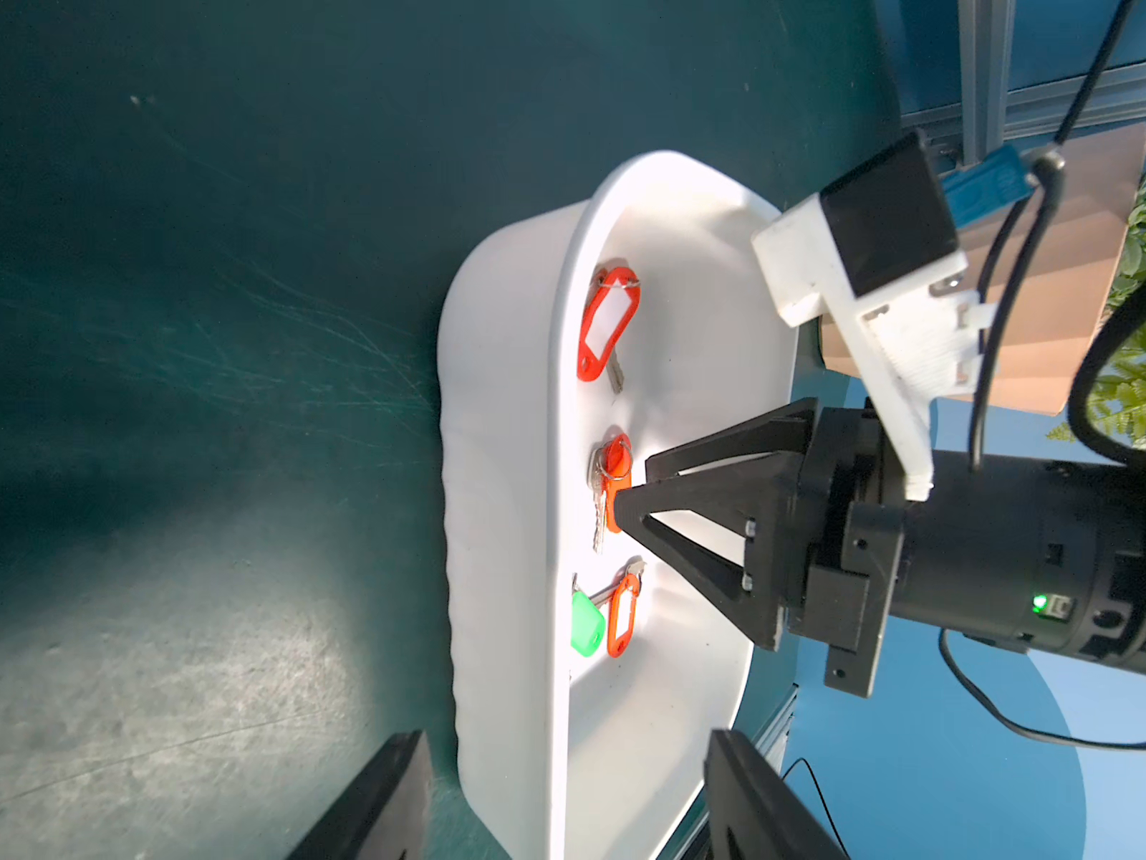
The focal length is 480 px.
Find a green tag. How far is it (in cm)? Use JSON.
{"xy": [589, 622], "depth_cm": 23.2}
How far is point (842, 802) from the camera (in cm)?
69.6
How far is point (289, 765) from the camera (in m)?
0.143
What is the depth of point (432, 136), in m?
0.138
